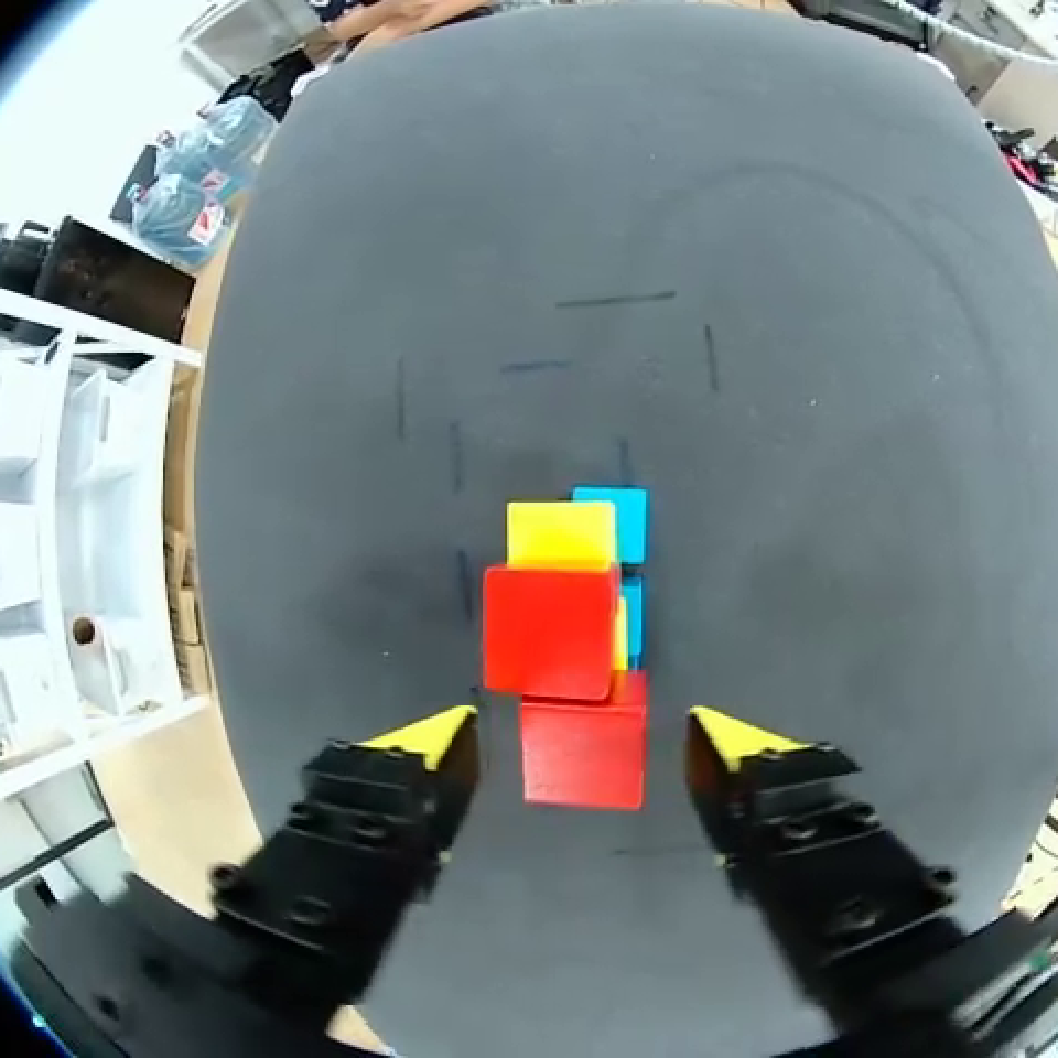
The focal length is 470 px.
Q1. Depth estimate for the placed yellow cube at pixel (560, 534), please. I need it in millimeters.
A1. About 133 millimeters.

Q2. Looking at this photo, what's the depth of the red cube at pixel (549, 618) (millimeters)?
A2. It's about 103 millimeters away.

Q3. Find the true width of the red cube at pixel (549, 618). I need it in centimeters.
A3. Close to 3.0 centimeters.

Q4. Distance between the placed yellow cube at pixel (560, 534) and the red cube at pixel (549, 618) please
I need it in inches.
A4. They're about 1.4 inches apart.

